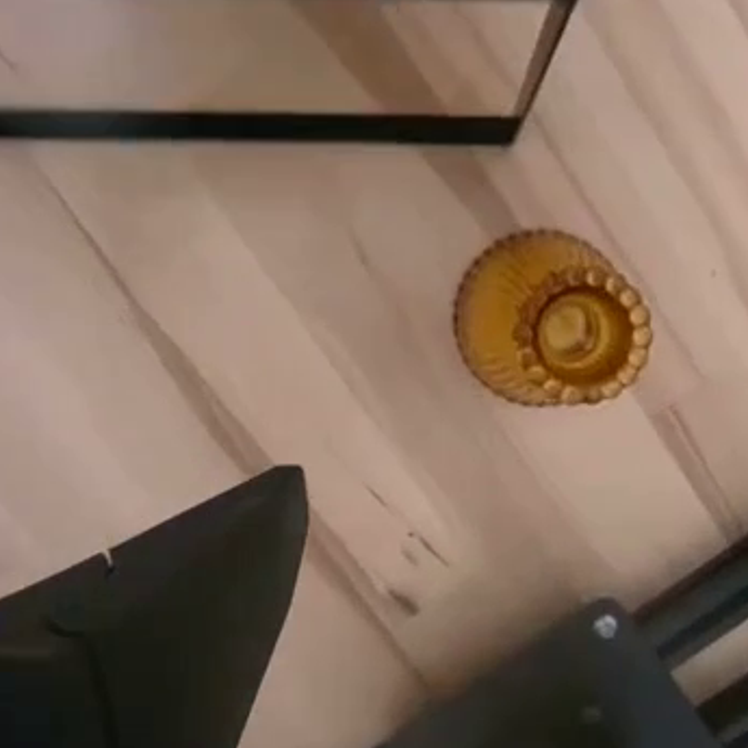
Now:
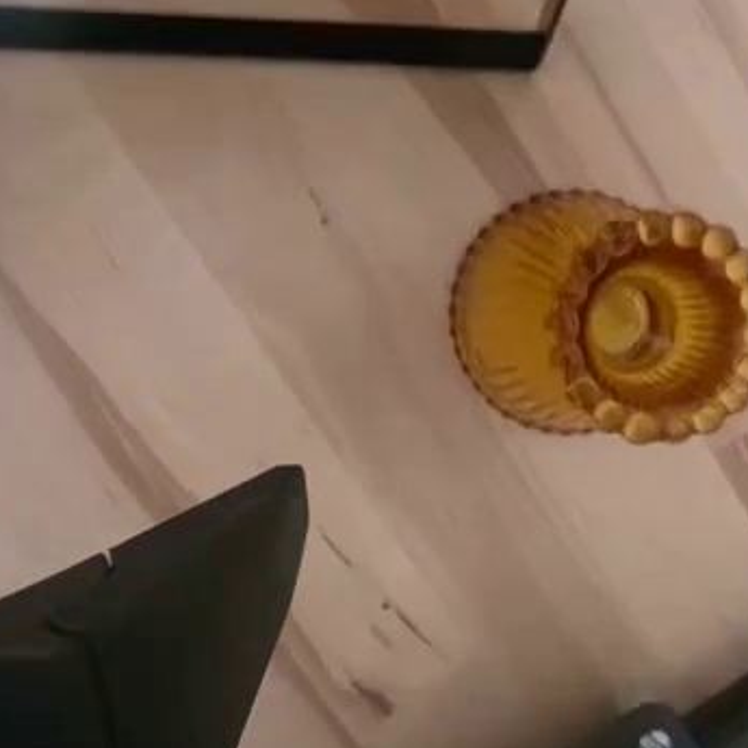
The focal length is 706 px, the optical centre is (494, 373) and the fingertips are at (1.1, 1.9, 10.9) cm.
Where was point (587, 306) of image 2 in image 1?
[538, 322]
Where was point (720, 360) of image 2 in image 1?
[621, 353]
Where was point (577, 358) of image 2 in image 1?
[531, 356]
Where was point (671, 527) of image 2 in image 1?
[618, 473]
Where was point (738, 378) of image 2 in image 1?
[629, 364]
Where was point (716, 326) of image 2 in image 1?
[619, 332]
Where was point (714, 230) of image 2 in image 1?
[612, 277]
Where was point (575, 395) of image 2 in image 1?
[534, 379]
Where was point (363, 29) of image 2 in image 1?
[384, 118]
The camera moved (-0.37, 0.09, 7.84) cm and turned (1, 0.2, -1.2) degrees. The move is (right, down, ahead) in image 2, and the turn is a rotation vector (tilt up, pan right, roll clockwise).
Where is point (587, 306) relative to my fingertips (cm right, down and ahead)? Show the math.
In image 1: (538, 322)
Lens distortion: small
Without the rotation = (538, 322) rotated by (-1, -0.2, 1.2) degrees = (536, 335)
Parallax in x = 536 - 587 = -51 px
Pixels from centre = 536 - 494 = 42 px
Depth = (focal length · move right - pixels from centre · move ahead) / parallax = (706 · (-0.37) - 42 · 7.84) / (-51) = (-261.22 - 329.28) / (-51) = -590.5 / (-51) = 11.6 cm
Right of the camera = (x - centre x) · depth / focal length = (587 - 494) · 11.6 / 706 = 1.5 cm
Down from the camera = (y - centre y) · depth / focal length = (306 - 373) · 11.6 / 706 = -1.1 cm
Offset = (right, down, depth) - fingertips = (1.5, -1.1, 11.6) - (1.1, 1.9, 10.9) = (0.4, -3.0, 0.7) cm
Between the fingers? no
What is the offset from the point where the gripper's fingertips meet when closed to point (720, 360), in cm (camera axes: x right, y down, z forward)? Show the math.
In image 1: (621, 353)
Lens distortion: small
Without the rotation = (621, 353) rotated by (-1, -0.2, 1.2) degrees = (619, 368)
Parallax in x = 619 - 720 = -101 px
Pixels from centre = 619 - 494 = 125 px
Depth = (focal length · move right - pixels from centre · move ahead) / parallax = (706 · (-0.37) - 125 · 7.84) / (-101) = (-261.22 - 980) / (-101) = -1241.22 / (-101) = 12.3 cm
Right of the camera = (x - centre x) · depth / focal length = (720 - 494) · 12.3 / 706 = 3.9 cm
Down from the camera = (y - centre y) · depth / focal length = (360 - 373) · 12.3 / 706 = -0.2 cm
Offset = (right, down, depth) - fingertips = (3.9, -0.2, 12.3) - (1.1, 1.9, 10.9) = (2.8, -2.1, 1.4) cm
Between the fingers? no
